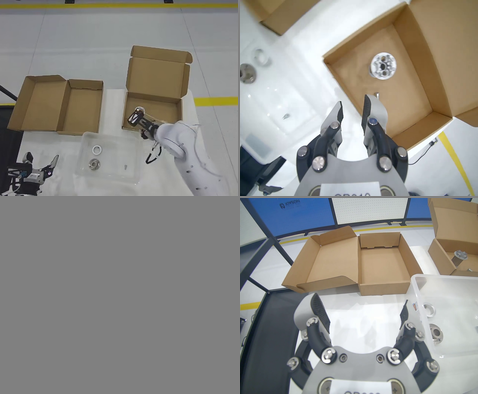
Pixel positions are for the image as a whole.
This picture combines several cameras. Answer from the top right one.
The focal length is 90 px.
Question: Check if point x=369, y=82 is closer to camera than point x=393, y=157. Answer yes or no.
Answer: No.

Question: Is point x=285, y=89 nearer to the camera than point x=451, y=142, or the other way round?
Answer: Point x=285, y=89.

Question: Farther one, point x=305, y=26 or point x=407, y=59?
Answer: Point x=407, y=59.

Question: Could you estimate how far point x=402, y=70 is from the camera?
Answer: 26.3 cm.

